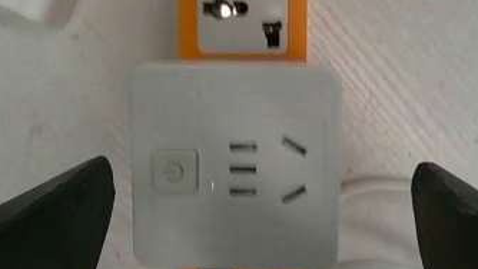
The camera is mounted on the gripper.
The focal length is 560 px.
1. If a horizontal line swept up the image from its bottom edge, which would it touch first, the orange power strip at pixel [242, 3] or the white cube plug at pixel [235, 163]?
the white cube plug
2. Reading the picture as a north-up map, is the orange power strip at pixel [242, 3] further south than the white cube plug at pixel [235, 163]?
no
